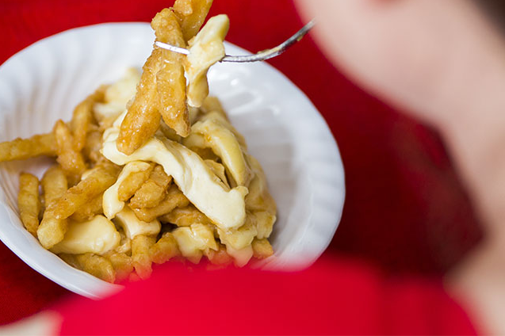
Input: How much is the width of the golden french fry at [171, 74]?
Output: 1.2 centimetres
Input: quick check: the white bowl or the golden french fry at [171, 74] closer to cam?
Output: the golden french fry
